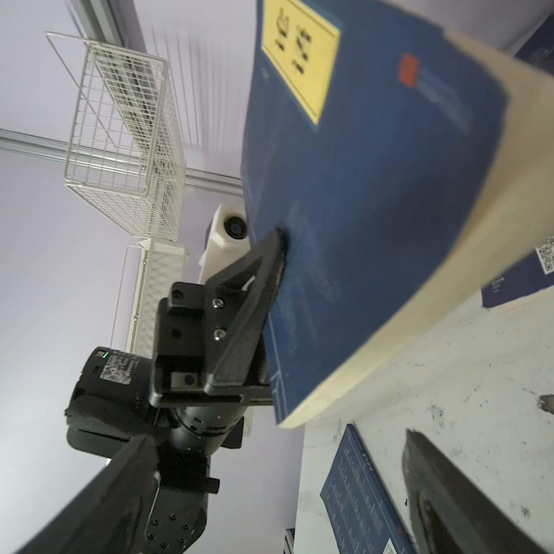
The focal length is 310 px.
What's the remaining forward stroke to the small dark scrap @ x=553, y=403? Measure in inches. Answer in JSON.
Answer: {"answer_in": 3.5}
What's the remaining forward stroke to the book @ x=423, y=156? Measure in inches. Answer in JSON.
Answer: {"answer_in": 0.5}
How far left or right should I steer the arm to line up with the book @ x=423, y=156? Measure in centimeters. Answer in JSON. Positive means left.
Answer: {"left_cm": -3.5}
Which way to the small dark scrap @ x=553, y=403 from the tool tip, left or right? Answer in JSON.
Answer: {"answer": "right"}
